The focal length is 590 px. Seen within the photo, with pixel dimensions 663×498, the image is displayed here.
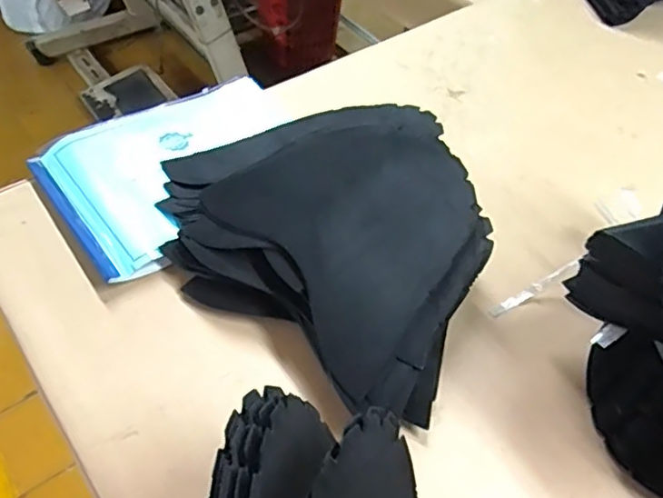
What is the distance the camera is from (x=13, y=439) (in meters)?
1.217

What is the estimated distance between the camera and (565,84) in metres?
0.829

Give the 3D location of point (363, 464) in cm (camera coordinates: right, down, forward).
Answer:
(1.8, 12.3, 33.7)

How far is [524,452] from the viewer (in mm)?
508

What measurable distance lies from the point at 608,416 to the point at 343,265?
25.8 centimetres

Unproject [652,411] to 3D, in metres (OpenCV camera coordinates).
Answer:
(0.251, 0.127, 0.463)

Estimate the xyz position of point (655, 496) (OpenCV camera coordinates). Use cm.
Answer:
(26.3, 20.1, 48.1)

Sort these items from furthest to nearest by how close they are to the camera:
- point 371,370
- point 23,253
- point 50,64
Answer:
point 50,64, point 23,253, point 371,370

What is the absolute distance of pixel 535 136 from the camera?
2.544 ft

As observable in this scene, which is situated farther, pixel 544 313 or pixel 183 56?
pixel 183 56

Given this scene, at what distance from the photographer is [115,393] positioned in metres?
0.517

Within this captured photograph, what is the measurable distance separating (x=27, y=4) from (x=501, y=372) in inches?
77.45

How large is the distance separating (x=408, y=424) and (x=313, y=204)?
0.704 ft

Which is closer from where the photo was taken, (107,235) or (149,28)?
(107,235)

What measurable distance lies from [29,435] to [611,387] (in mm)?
1158

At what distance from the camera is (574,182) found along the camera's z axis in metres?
0.728

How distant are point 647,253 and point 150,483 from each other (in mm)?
434

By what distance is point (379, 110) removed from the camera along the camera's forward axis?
0.653m

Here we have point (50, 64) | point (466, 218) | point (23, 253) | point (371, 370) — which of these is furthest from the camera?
point (50, 64)

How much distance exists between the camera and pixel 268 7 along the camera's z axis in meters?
1.802

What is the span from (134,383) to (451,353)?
0.289m

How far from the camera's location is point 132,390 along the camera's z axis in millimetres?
520
